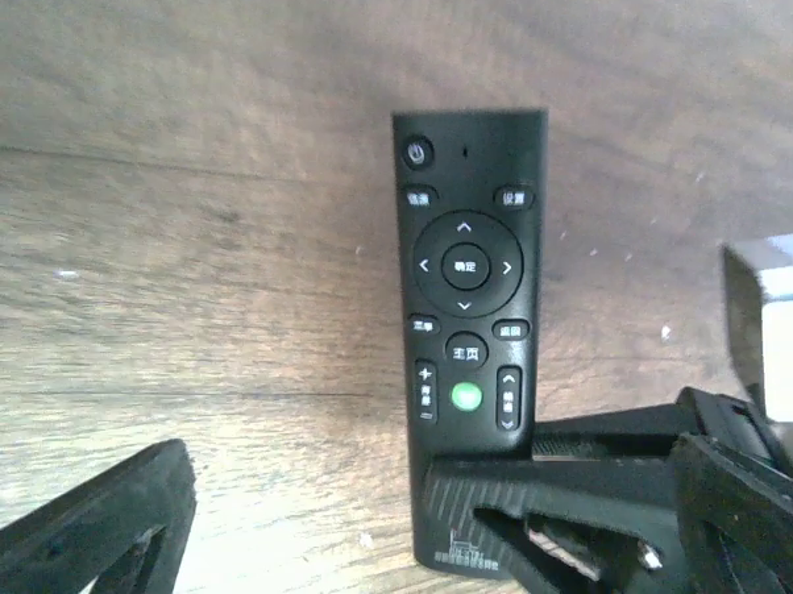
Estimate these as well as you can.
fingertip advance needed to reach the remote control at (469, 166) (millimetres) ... 57
